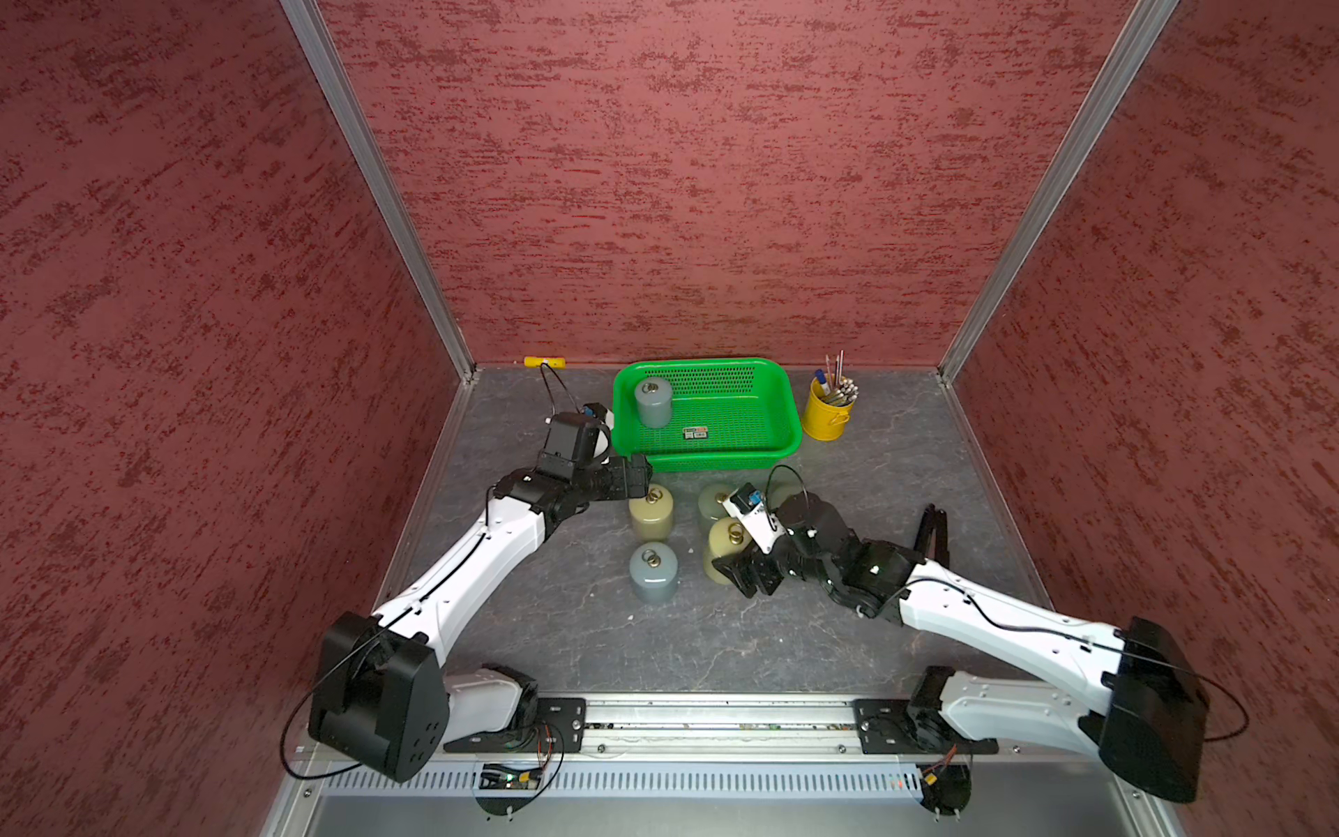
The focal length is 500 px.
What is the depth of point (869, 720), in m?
0.752
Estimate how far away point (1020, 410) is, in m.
1.017
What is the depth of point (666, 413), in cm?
109.2
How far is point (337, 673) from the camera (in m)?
0.412
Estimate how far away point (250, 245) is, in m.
0.647
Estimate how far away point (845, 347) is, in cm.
122.3
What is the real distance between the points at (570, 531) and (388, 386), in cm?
43.9
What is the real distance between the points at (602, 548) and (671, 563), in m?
0.166
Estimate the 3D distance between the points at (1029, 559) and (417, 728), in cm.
105.9
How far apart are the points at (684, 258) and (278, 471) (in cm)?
76.6
